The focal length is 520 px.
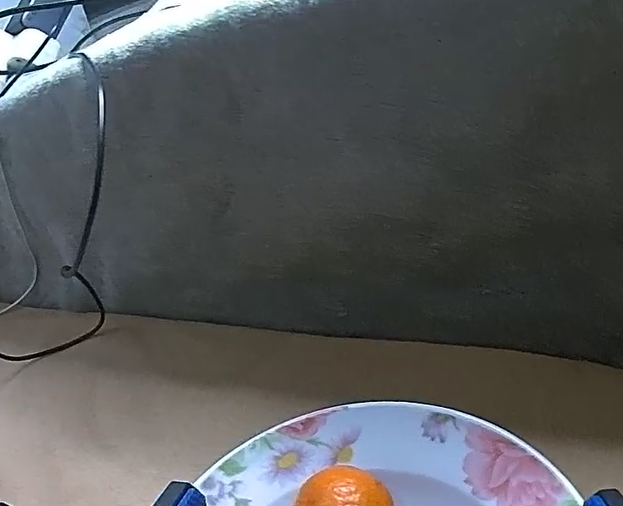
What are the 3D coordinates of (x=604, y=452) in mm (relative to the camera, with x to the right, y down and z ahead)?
(122, 80, 182)

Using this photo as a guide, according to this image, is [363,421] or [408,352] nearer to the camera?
[363,421]

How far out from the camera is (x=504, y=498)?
163mm

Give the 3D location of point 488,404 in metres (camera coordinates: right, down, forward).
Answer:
(0.082, 0.069, 0.224)

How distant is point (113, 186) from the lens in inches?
11.60

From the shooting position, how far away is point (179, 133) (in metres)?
0.249

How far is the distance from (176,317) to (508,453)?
252mm

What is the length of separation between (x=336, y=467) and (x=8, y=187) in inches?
12.75

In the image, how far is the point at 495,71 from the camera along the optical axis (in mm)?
167

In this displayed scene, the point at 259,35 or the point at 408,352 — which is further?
the point at 408,352

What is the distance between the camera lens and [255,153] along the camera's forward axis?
237mm

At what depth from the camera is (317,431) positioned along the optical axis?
0.690 feet

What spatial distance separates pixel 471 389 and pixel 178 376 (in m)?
0.176

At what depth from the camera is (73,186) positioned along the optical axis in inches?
12.36

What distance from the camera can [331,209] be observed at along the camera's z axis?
9.41 inches

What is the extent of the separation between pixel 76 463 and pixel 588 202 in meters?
0.302

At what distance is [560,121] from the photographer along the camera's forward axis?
16.6cm

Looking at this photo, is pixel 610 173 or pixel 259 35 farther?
pixel 259 35

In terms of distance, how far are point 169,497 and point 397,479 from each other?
0.386 feet

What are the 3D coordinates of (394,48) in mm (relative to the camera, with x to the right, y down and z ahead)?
(27, -75, 179)

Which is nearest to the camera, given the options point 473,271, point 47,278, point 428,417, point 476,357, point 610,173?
point 610,173

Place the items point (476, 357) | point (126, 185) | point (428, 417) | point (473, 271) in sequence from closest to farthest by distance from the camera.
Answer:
point (428, 417), point (473, 271), point (476, 357), point (126, 185)

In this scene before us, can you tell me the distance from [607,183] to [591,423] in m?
0.107
